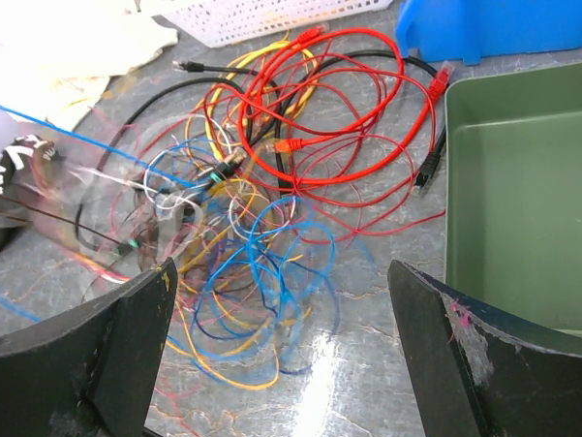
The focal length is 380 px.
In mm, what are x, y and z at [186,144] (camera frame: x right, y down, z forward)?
(-138, -97, 497)

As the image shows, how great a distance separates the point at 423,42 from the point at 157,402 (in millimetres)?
437

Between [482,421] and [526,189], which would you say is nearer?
[482,421]

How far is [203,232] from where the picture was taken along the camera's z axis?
0.41 meters

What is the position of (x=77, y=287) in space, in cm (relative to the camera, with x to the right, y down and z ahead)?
(-27.2, 8.8, 47.7)

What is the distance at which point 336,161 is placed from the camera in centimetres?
39.1

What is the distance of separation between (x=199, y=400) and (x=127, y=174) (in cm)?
32.5

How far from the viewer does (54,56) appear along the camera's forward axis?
0.65 metres

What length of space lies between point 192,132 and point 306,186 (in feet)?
0.67

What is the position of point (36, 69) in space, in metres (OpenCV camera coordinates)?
(-0.495, -0.290, 0.721)

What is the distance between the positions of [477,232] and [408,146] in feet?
0.35

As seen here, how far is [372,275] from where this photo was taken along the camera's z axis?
12.97 inches

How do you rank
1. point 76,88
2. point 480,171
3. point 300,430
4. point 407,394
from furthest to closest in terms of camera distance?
point 76,88 > point 480,171 > point 300,430 > point 407,394

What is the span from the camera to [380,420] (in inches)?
11.16

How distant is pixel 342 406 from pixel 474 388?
0.24 m

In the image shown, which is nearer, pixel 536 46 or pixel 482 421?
pixel 482 421

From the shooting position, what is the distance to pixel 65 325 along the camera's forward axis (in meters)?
0.09

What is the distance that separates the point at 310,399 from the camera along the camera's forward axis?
1.014 feet

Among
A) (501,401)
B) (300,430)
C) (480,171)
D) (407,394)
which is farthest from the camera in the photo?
(480,171)

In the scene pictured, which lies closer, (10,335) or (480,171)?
(10,335)

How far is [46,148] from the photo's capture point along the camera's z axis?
58.9cm

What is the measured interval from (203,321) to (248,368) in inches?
2.74

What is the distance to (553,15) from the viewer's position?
1.015 ft
